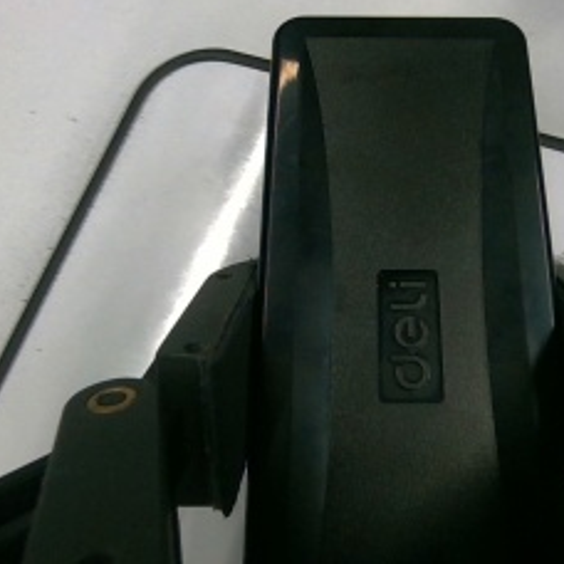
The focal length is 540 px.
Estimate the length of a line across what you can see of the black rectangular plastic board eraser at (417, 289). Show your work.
Physical size ≈ 4.3 cm
Edge pixels: (263, 289), (550, 289)
Size in the image = 550 − 263 = 287 px
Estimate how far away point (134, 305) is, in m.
0.12
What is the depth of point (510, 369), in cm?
7.6
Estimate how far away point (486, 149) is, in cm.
8.6
